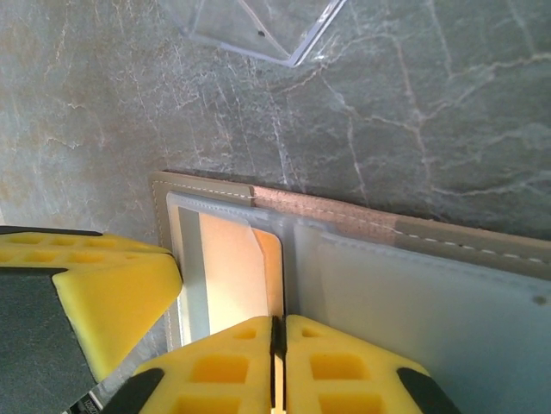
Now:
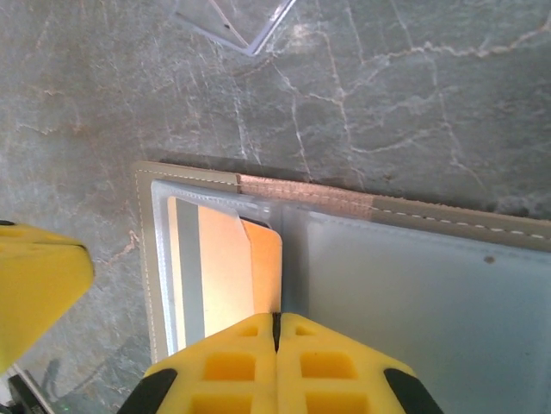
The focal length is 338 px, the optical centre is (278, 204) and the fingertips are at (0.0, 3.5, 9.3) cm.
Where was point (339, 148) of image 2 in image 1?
[414, 187]
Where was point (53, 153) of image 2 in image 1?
[82, 167]
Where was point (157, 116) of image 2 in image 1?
[184, 135]
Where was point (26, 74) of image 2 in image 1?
[49, 86]
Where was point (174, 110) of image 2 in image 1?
[202, 130]
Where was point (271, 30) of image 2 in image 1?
[319, 34]
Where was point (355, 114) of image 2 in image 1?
[439, 144]
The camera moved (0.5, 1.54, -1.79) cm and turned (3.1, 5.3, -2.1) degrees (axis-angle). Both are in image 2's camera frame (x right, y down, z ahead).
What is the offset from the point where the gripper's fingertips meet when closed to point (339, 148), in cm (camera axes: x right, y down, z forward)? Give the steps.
In image 1: (414, 187)
Lens distortion: small
Without the rotation = (414, 187) rotated by (-3.1, -5.3, 2.1) degrees = (379, 210)
Shift in y = 210 - 148 = 62 px
Pixels from centre = 210 - 204 = 6 px
Depth = (focal length * move down - pixels from centre * move ahead) / shift = (338 * 1.54 - 6 * (-1.79)) / 62 = (520.52 - (-10.74)) / 62 = 531.26 / 62 = 8.6 cm
Right of the camera = (x - centre x) * depth / focal length = (339 - 278) * 8.6 / 338 = 1.6 cm
Down from the camera = (y - centre y) * depth / focal length = (148 - 204) * 8.6 / 338 = -1.4 cm
Offset = (right, down, depth) - fingertips = (1.6, -1.4, 8.6) - (0.0, 3.5, 9.3) = (1.6, -4.9, -0.7) cm
Would the fingertips close on that exact spot? no
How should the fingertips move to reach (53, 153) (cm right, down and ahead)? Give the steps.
In image 1: (82, 167)
Lens distortion: small
Without the rotation = (82, 167) rotated by (-3.1, -5.3, 2.1) degrees = (40, 176)
Shift in y = 176 - 153 = 23 px
Pixels from centre = 176 - 204 = -28 px
Depth = (focal length * move down - pixels from centre * move ahead) / shift = (338 * 1.54 - (-28) * (-1.79)) / 23 = (520.52 - 50.12) / 23 = 470.4 / 23 = 20.5 cm
Right of the camera ≈ -13.8 cm
Down from the camera ≈ -3.1 cm
Offset = (right, down, depth) - fingertips = (-13.8, -3.1, 20.5) - (0.0, 3.5, 9.3) = (-13.8, -6.6, 11.2) cm
Would the fingertips close on that exact spot? no
